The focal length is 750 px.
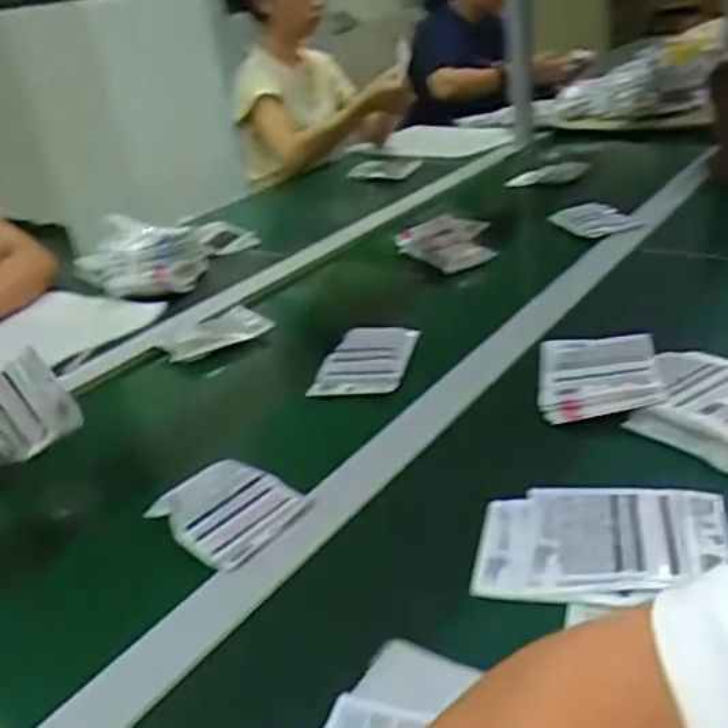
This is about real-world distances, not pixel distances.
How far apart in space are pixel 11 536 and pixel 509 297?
802mm

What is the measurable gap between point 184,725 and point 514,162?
1355mm

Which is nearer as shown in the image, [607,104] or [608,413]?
[608,413]

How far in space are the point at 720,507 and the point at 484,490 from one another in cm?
18.3

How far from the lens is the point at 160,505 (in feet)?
2.113

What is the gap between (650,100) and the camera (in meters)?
1.899

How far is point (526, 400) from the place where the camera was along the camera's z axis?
0.721 m

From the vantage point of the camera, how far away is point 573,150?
1.729m

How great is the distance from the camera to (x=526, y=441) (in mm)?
673

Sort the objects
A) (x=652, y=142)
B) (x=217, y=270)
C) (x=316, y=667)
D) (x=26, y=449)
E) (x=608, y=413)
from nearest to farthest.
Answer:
(x=316, y=667), (x=608, y=413), (x=26, y=449), (x=217, y=270), (x=652, y=142)

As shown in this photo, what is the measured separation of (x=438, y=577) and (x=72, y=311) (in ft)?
2.580

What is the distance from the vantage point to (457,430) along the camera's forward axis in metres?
0.688

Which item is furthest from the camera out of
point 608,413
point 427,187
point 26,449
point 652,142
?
point 652,142

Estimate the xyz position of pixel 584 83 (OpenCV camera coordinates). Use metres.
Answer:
(0.631, -0.803, 2.162)

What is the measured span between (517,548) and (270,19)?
1414 mm

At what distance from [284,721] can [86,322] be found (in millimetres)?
789

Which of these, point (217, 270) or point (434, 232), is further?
point (217, 270)

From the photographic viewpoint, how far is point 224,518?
629mm

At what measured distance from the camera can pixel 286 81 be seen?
1.661 meters

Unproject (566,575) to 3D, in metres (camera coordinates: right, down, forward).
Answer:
(0.139, 0.146, 0.518)

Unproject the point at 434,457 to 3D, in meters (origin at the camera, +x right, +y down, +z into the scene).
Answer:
(0.062, 0.082, 0.663)

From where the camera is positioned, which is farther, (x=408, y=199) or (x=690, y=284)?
(x=408, y=199)

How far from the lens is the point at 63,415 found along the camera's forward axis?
0.753 metres
